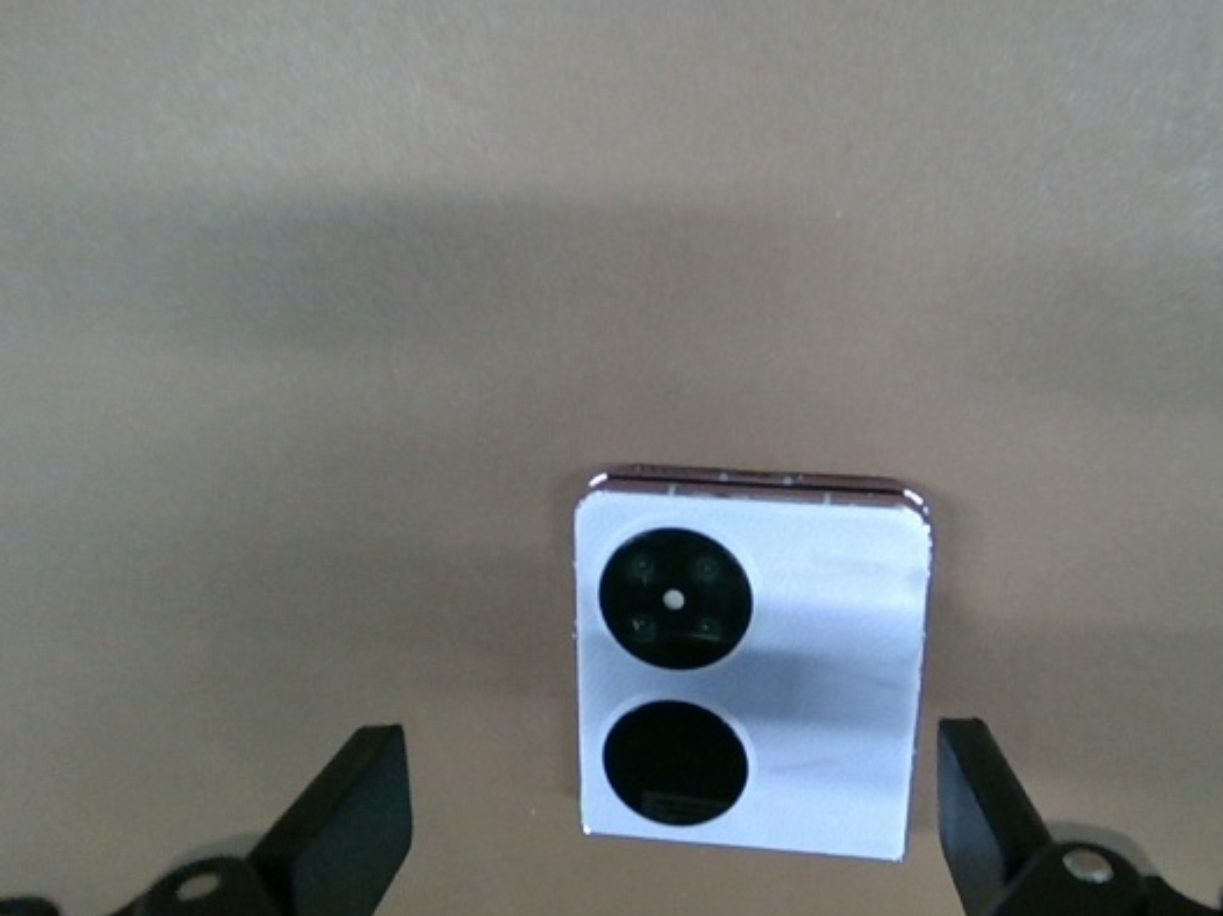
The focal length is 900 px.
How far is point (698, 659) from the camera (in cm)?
18.6
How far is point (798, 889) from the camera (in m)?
0.22
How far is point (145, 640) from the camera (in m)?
0.21
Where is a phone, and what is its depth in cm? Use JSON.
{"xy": [752, 603], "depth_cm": 18.2}
